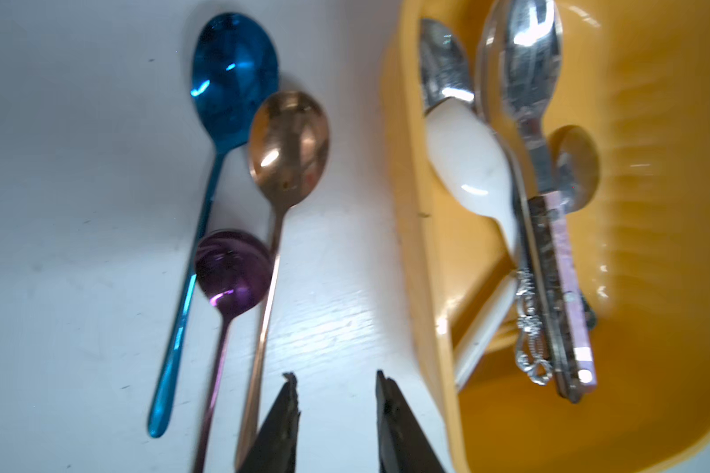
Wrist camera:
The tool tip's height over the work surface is 8.0 cm.
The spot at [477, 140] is 2.1 cm above the work surface.
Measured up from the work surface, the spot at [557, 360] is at 3.0 cm.
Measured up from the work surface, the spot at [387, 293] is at 0.0 cm.
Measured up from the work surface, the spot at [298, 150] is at 1.8 cm.
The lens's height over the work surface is 16.5 cm.
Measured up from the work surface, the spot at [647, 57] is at 2.4 cm.
